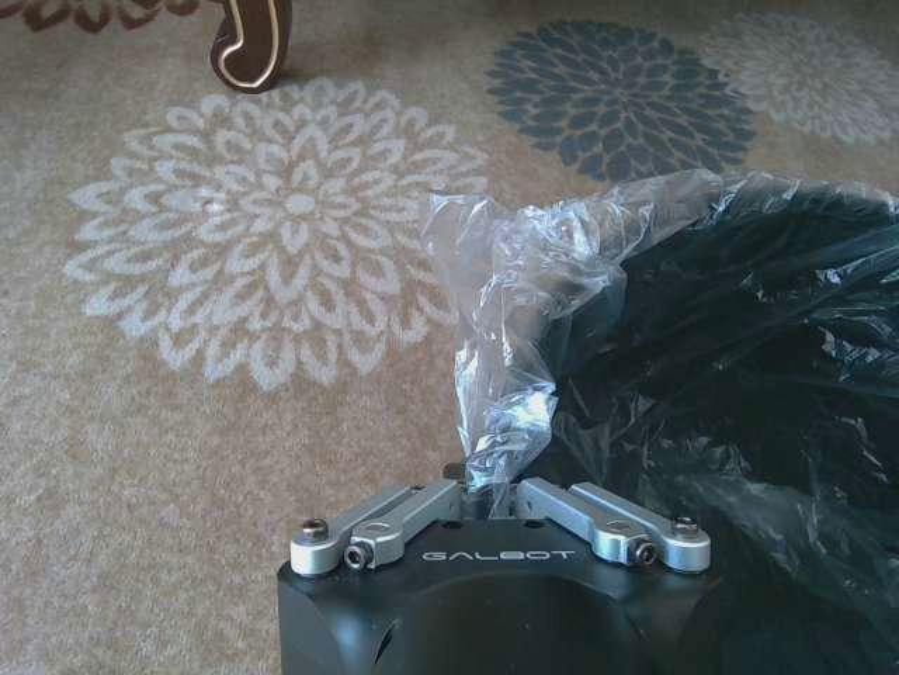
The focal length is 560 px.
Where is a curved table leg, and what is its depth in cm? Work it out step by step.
Position in the image: (254, 34)
Edge pixels: (212, 46), (287, 46)
Span in pixels = 287 - 212 = 75 px
Real span: about 8.9 cm
Depth = focal length * real span / span in pixels = 560 * 8.9 / 75 = 66.5 cm
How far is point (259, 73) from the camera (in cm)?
67.4
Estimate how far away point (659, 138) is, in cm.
73.0
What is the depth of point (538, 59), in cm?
79.5
